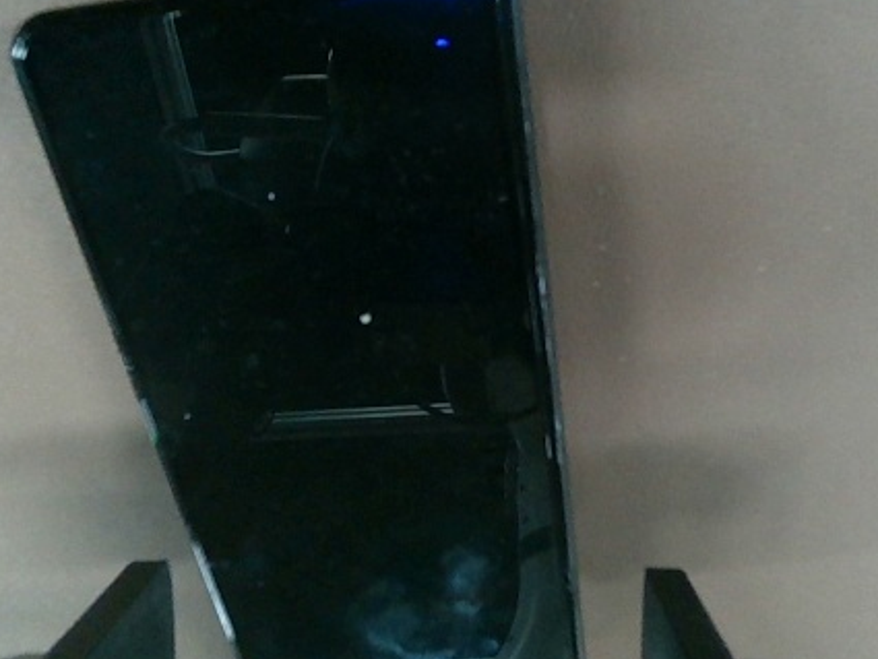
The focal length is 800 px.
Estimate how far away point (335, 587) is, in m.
0.149
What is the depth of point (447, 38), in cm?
10.3
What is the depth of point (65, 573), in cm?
17.1
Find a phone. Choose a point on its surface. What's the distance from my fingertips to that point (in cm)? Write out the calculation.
Where the fingertips would meet: at (415, 585), depth: about 16.4 cm
Phone: at (337, 372), depth: about 12.6 cm
Forward = object depth - fingertip depth = 12.6 - 16.4 = -3.8 cm
Right of the fingertips: about -1.0 cm
Down from the fingertips: about -4.7 cm
Total distance = sqrt(forward^2 + right^2 + down^2) = sqrt((-3.8)^2 + (-1.0)^2 + (-4.7)^2) = 6.1 cm
